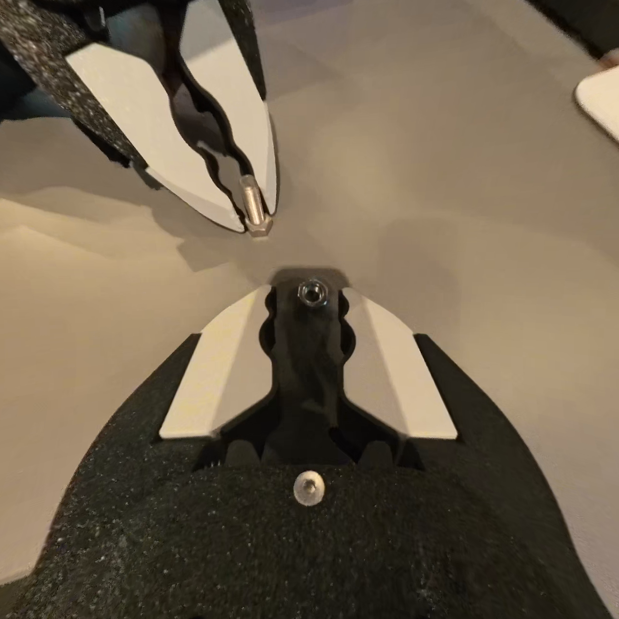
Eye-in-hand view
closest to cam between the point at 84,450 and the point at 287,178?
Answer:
point at 84,450
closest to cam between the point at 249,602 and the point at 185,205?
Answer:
point at 249,602
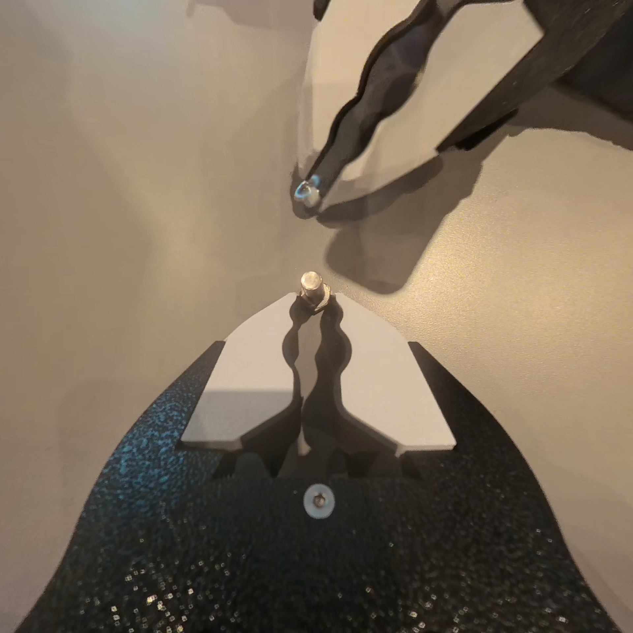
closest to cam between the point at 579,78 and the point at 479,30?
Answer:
point at 479,30
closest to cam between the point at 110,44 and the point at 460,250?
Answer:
point at 460,250
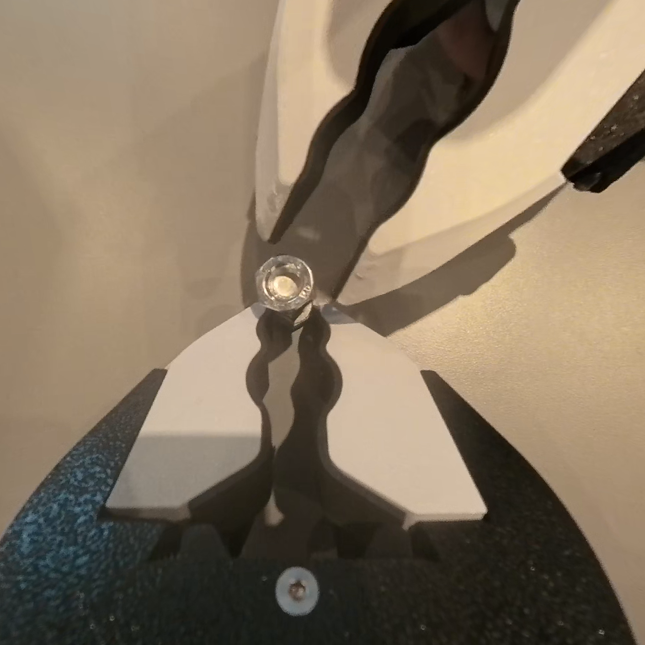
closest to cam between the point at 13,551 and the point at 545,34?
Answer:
point at 13,551
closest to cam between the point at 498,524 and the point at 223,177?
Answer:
point at 498,524
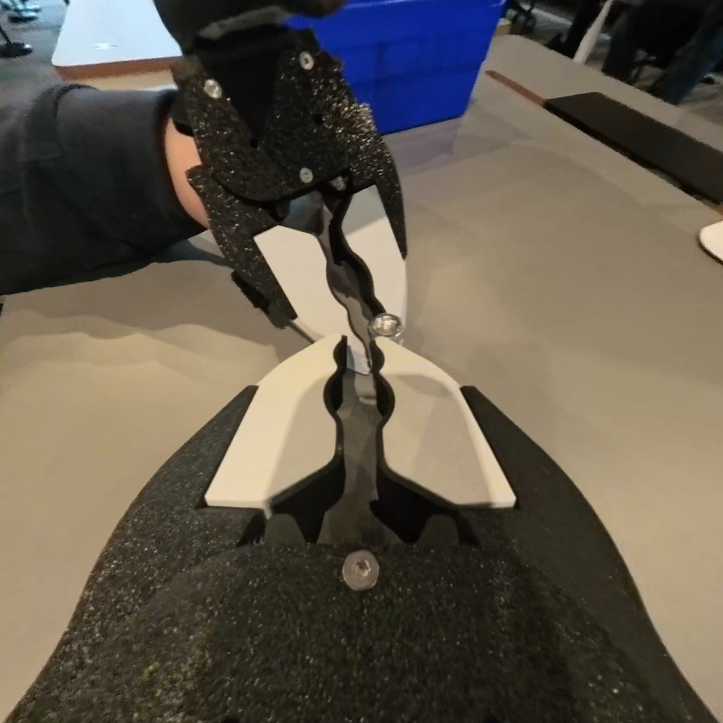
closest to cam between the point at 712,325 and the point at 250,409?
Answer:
point at 250,409
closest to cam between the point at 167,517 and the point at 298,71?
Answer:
point at 167,517
